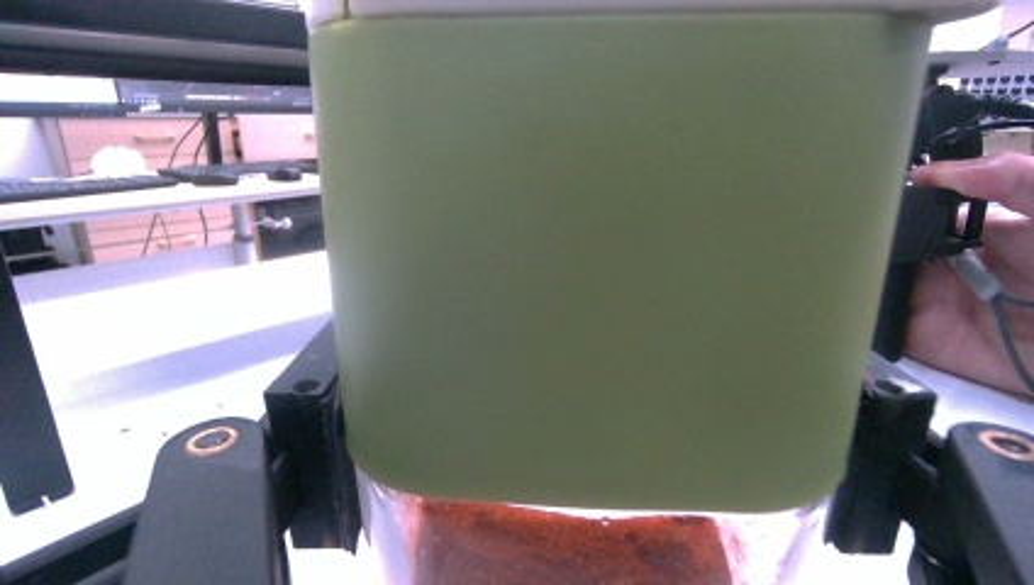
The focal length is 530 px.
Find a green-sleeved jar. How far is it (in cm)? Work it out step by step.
Position in the image: (610, 257)
Edge pixels: (328, 255), (888, 255)
Apparent size = 888 - 328 = 560 px
Actual size ≈ 4.7 cm
Depth = focal length * actual size / apparent size = 530 * 4.7 / 560 = 4.4 cm
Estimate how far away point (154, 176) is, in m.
1.25
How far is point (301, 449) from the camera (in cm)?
6.8
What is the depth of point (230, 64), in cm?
22.4
